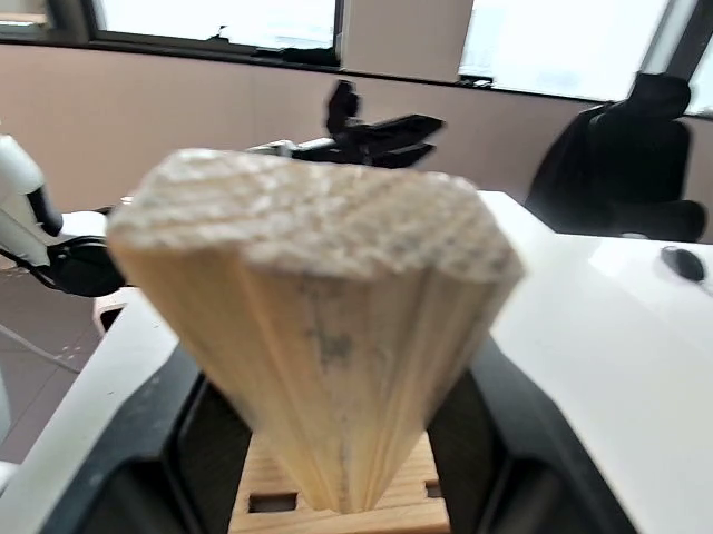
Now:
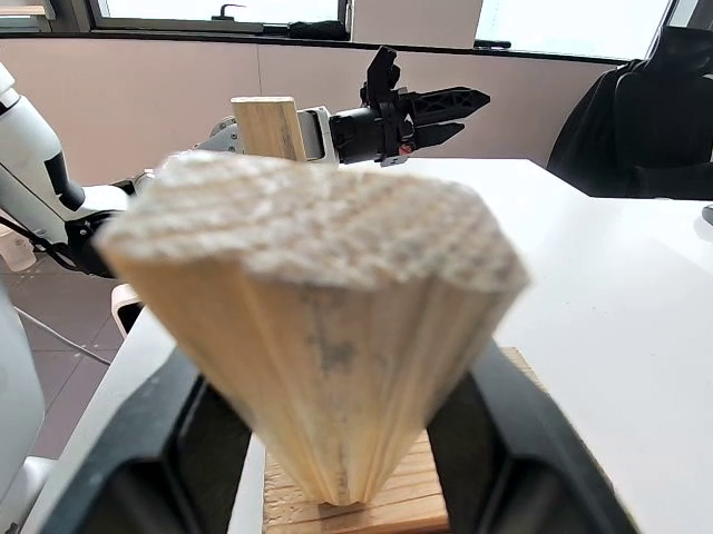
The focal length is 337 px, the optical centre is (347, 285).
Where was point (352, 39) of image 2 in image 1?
[344, 66]
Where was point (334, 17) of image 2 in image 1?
[327, 45]
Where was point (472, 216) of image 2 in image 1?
on the gripper
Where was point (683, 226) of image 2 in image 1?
[639, 266]
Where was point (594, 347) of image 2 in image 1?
hidden
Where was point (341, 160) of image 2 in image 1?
hidden
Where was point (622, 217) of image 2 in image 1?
[581, 255]
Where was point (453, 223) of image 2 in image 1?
on the gripper
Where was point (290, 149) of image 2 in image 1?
hidden
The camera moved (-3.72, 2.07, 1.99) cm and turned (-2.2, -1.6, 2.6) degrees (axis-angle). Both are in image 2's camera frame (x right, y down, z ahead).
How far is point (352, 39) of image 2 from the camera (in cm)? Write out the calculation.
Same point in image 1: (344, 66)
Lens distortion: small
Corrected for the turn = (344, 66) rotated by (2.2, 1.6, -2.6) degrees = (343, 47)
Disparity in x = 343 - 352 = -9 px, too small to triangulate
Estimated depth ≈ 122.8 cm
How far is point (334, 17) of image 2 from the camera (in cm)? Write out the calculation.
Same point in image 1: (327, 45)
Lens distortion: small
Corrected for the turn = (327, 45) rotated by (2.2, 1.6, -2.6) degrees = (325, 26)
Disparity in x = 325 - 334 = -9 px, too small to triangulate
Estimated depth ≈ 126.9 cm
